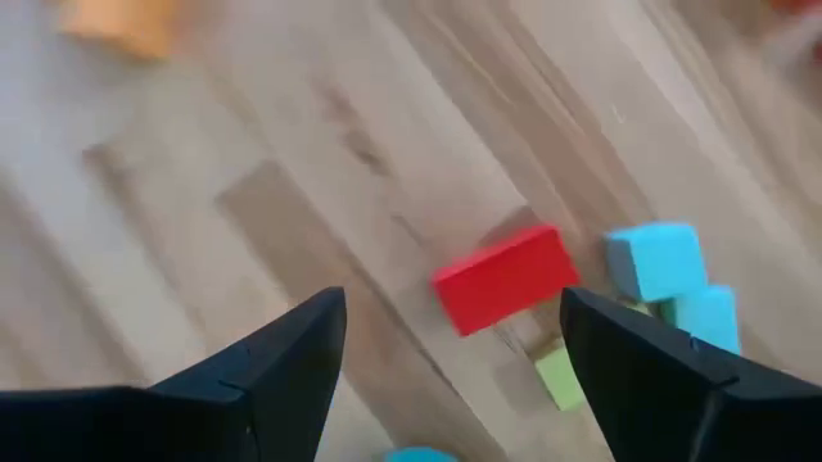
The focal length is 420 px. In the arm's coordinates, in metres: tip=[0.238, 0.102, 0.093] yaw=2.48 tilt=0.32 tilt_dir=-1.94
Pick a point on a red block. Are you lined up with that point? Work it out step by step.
Red block: pixel (505, 279)
Where the gripper would land: (459, 265)
Offset right in the image ≈ 0.020 m
Offset up in the image ≈ -0.006 m
Image right, in the arm's axes = (cos(yaw), sin(yaw)) = (cos(2.48), sin(2.48)) = (-0.789, 0.614)
Image up, in the arm's axes = (-sin(yaw), cos(yaw)) = (-0.614, -0.789)
Move = offset right × image right + offset up × image up = 0.020 × (-0.789, 0.614) + (-0.006) × (-0.614, -0.789) = (-0.012, 0.017) m
Goal = tip + move = (0.238, 0.102) + (-0.012, 0.017) = (0.226, 0.119) m
Distance to move = √((-0.012)² + 0.017²) = 0.021 m
Lined up (within 0.02 m)? 0.021 ≥ 0.02, so no
